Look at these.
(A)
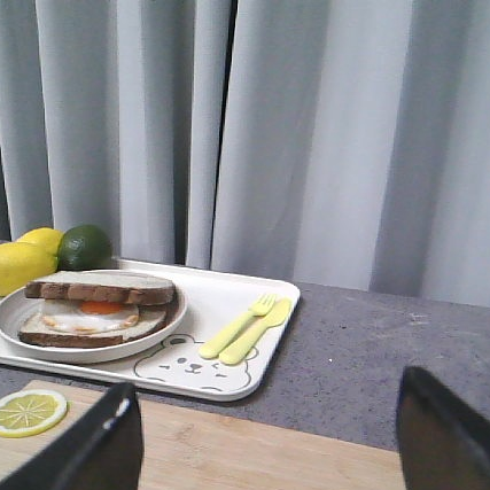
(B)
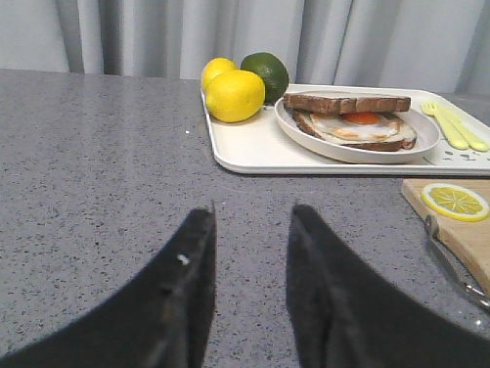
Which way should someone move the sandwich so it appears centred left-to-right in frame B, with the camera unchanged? Left.
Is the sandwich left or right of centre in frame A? Left.
